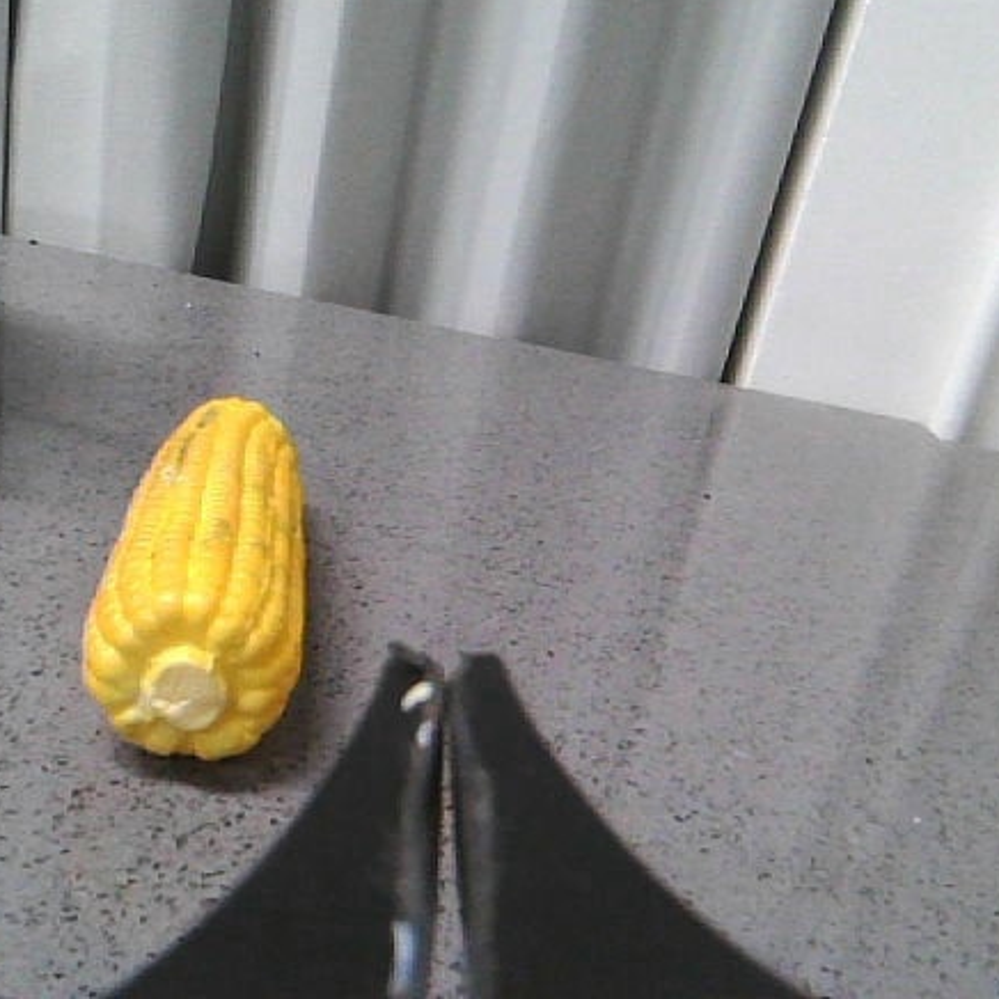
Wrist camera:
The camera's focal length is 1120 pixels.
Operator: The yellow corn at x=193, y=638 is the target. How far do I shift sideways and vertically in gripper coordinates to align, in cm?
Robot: 5.5 centimetres to the left / 5.7 centimetres down.
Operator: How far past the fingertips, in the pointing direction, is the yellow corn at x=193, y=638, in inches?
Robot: Approximately 4.4 inches.
